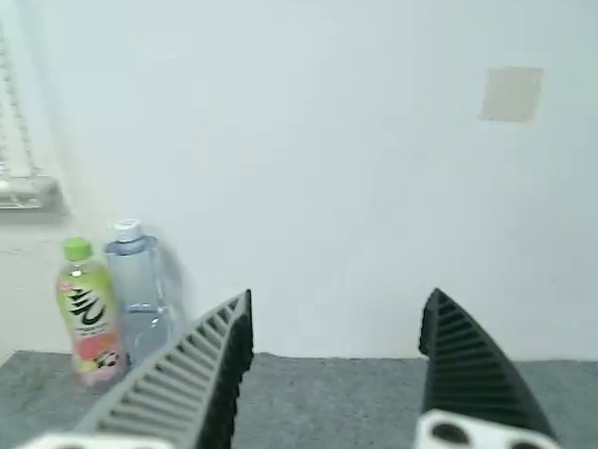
**Question:** whether the point at (x=319, y=372) is farther from the viewer than the point at (x=312, y=129)
(1) Yes
(2) No
**Answer:** 1

**Question:** Guess how far the point at (x=89, y=112) is from the lens.
(1) 52 cm
(2) 90 cm
**Answer:** 1

**Question:** What is the depth value of the point at (x=366, y=129)?
(1) 51 cm
(2) 15 cm
(3) 28 cm
(4) 92 cm
**Answer:** 1

**Question:** Does the point at (x=116, y=301) sit beyond the 41 cm mark from the camera?
(1) Yes
(2) No
**Answer:** 1

**Question:** Check whether the distance from the camera to the point at (x=141, y=111) is below 30 cm.
(1) Yes
(2) No
**Answer:** 2

**Question:** At what distance from the camera does the point at (x=145, y=181) appear?
(1) 162 cm
(2) 94 cm
(3) 279 cm
(4) 55 cm
**Answer:** 4

